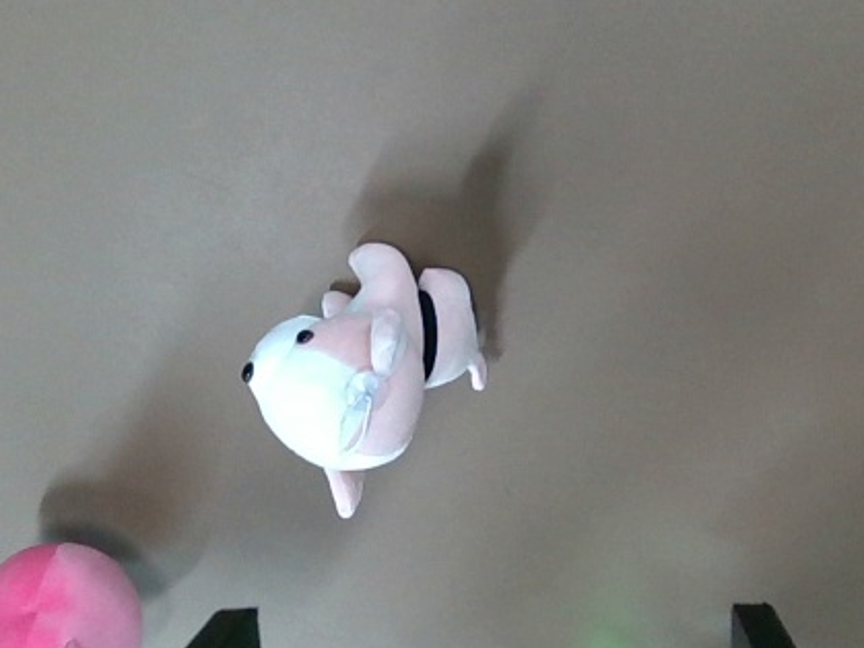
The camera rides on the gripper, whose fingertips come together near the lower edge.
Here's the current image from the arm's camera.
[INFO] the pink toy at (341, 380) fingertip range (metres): 0.345
